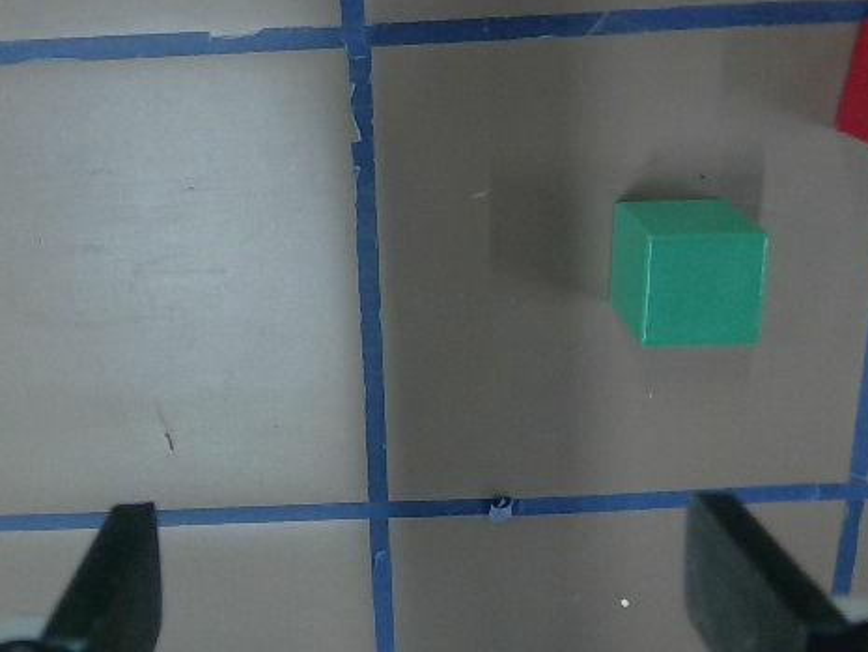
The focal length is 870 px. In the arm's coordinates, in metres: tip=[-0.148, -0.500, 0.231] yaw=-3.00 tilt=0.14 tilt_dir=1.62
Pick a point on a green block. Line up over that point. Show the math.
Green block: pixel (689, 258)
Where the gripper would land: (384, 200)
Offset right in the image ≈ 0.120 m
Offset up in the image ≈ -0.015 m
Image right, in the arm's axes = (cos(yaw), sin(yaw)) = (cos(-3.00), sin(-3.00)) = (-0.990, -0.141)
Image up, in the arm's axes = (-sin(yaw), cos(yaw)) = (0.141, -0.990)
Move = offset right * image right + offset up * image up = 0.120 * (-0.990, -0.141) + (-0.015) * (0.141, -0.990) = (-0.121, -0.002) m
Goal = tip + move = (-0.148, -0.500) + (-0.121, -0.002) = (-0.269, -0.502) m
Length of the move = sqrt((-0.121)^2 + (-0.002)^2) = 0.121 m
Lined up to begin with (within 0.02 m)? 0.121 >= 0.02, so no
